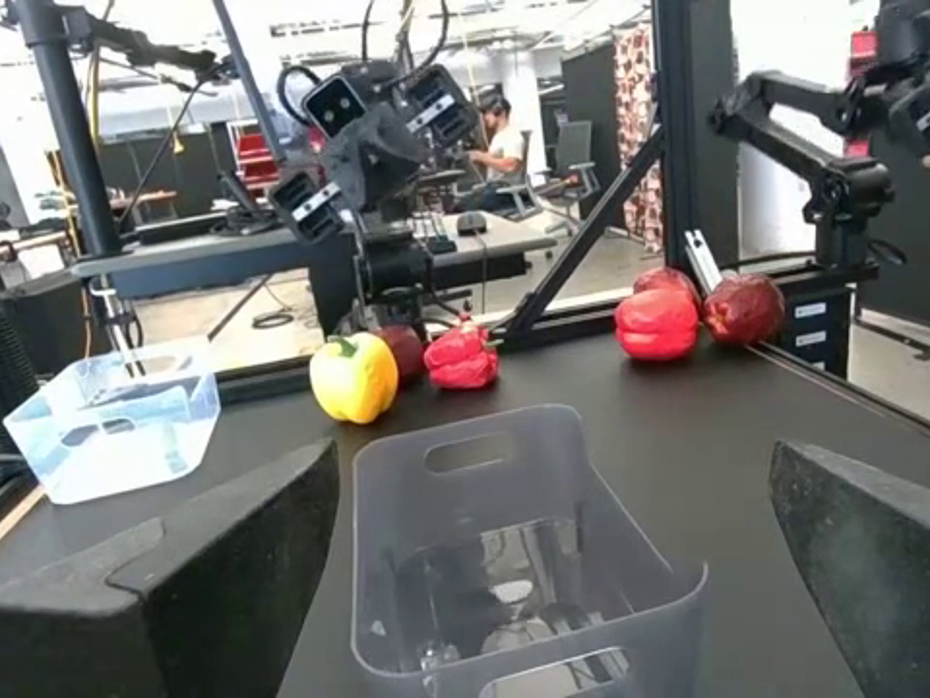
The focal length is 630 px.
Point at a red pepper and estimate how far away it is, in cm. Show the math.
Position in the image: (657, 313)
Edges: (617, 324), (696, 324)
Span in the image = 696 - 617 = 79 px
True span ~ 8.3 cm
Depth = focal length * true span / span in the image = 630 * 8.3 / 79 = 66.2 cm
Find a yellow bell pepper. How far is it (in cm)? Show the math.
Position in the image: (351, 361)
Edges: (347, 339), (362, 423)
Span in the image = sqrt((362 - 347)**2 + (423 - 339)**2) = 85 px
True span ~ 8.3 cm
Depth = focal length * true span / span in the image = 630 * 8.3 / 85 = 61.5 cm
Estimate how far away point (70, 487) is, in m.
0.534
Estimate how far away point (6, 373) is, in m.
1.408
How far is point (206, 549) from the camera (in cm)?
6.7
